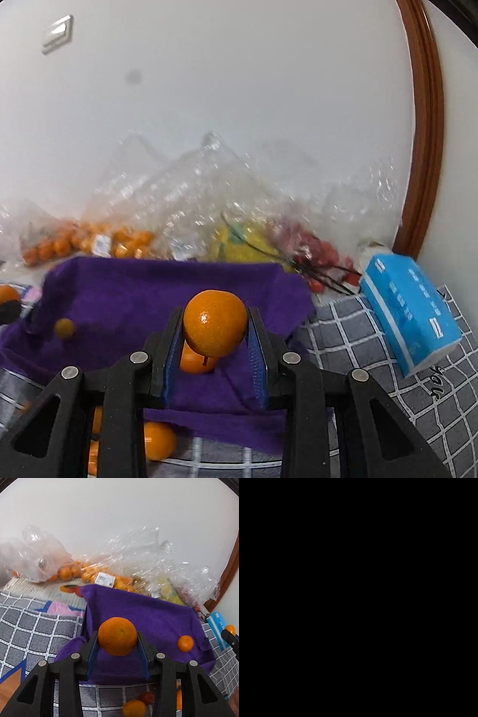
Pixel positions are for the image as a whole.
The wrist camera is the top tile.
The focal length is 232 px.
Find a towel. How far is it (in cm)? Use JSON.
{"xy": [136, 289], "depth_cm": 31.5}
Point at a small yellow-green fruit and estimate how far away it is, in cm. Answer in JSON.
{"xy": [63, 328], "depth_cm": 22.5}
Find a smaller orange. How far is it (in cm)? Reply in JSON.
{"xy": [215, 321], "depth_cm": 9.9}
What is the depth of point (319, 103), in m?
0.32
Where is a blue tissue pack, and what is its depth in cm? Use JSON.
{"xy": [410, 311], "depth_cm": 17.6}
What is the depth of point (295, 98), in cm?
32.2
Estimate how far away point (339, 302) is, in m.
0.27
